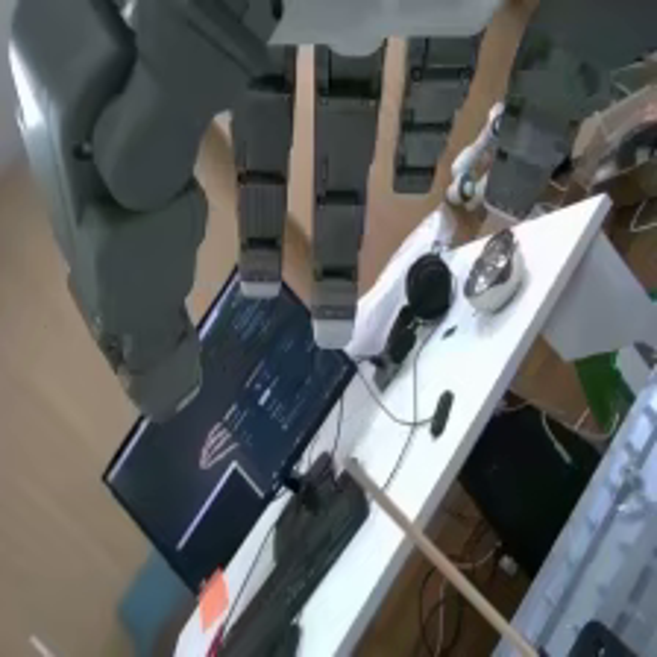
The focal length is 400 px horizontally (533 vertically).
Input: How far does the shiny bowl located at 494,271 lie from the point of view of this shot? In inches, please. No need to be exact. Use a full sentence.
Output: The distance from the camera to the shiny bowl located at 494,271 is 27in.
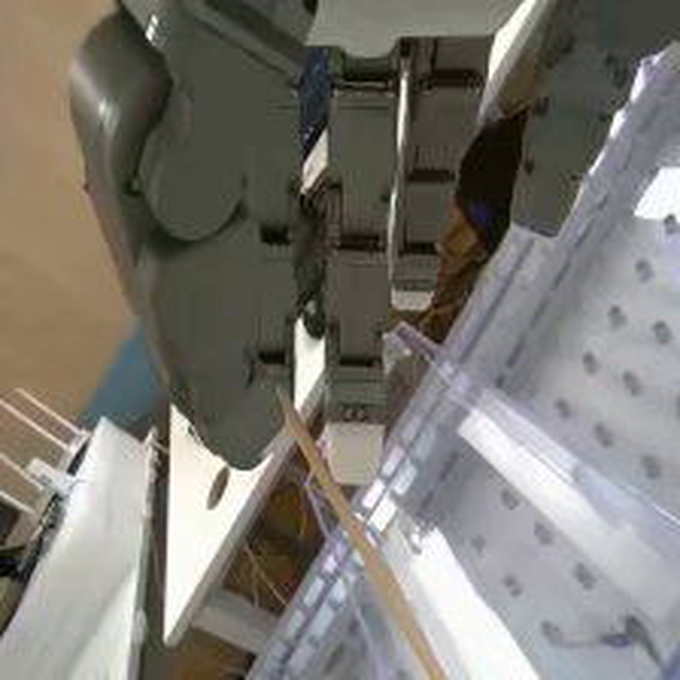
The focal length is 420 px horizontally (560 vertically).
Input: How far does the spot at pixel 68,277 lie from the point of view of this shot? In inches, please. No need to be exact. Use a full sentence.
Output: The distance from the camera to the spot at pixel 68,277 is 89in.
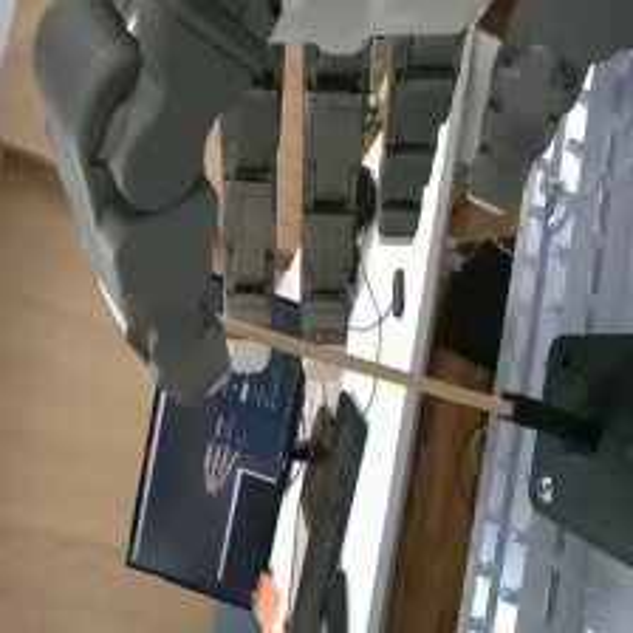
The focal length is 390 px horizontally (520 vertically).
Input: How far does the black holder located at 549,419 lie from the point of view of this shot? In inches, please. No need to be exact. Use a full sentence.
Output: The distance from the camera to the black holder located at 549,419 is 7in.
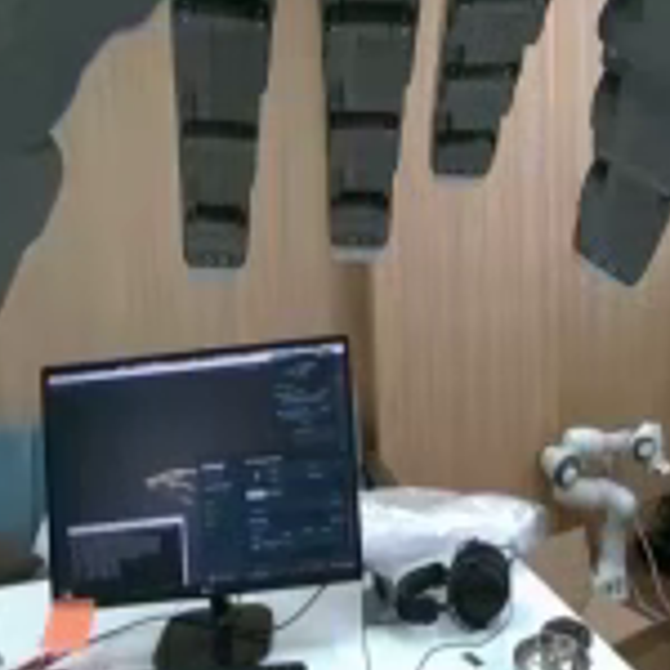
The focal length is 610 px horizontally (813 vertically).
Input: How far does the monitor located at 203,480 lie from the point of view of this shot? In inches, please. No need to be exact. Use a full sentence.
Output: The distance from the camera to the monitor located at 203,480 is 41in.
